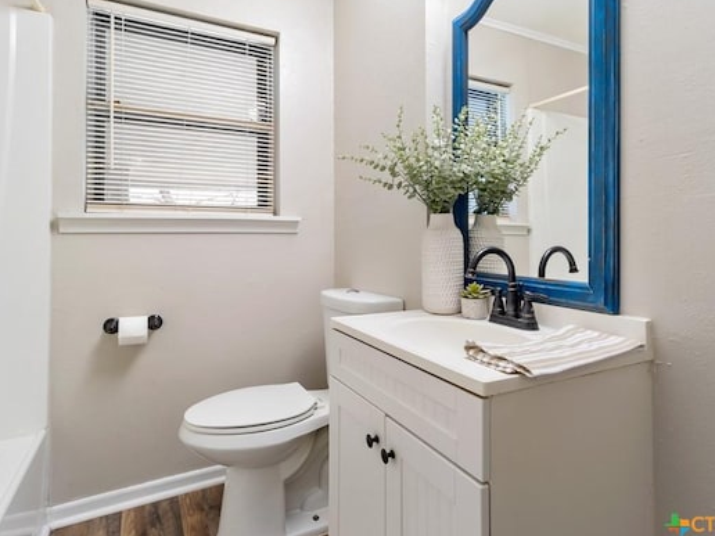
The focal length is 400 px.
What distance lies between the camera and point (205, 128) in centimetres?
173

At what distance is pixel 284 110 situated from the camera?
1842 millimetres

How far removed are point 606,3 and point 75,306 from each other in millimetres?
1880

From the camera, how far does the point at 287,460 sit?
57.5 inches

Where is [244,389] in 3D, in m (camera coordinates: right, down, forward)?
(-0.45, 0.48, 1.58)

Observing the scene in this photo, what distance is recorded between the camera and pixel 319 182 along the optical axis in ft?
6.35

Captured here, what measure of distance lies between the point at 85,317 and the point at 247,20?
1426mm

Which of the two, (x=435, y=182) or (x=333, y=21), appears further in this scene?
(x=333, y=21)

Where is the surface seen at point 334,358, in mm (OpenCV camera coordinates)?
(-68, 255, 1154)

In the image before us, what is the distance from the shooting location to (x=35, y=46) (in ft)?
4.50

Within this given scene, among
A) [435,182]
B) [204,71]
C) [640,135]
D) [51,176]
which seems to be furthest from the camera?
[204,71]

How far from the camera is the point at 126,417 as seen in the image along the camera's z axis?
5.23ft

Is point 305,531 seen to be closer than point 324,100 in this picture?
Yes

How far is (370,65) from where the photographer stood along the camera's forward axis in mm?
1668

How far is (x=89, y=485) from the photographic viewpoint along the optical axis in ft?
5.02

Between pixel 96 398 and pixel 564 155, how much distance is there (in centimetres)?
181

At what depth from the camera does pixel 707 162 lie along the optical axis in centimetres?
78

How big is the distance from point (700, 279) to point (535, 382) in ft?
1.31

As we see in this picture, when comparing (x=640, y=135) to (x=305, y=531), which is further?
(x=305, y=531)

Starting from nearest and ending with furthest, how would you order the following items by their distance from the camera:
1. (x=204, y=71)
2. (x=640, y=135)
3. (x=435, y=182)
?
(x=640, y=135) < (x=435, y=182) < (x=204, y=71)

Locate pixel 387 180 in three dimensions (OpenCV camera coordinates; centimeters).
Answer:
(11, -34, 158)

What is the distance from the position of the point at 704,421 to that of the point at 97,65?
2.15 metres

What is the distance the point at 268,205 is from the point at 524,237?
3.80ft
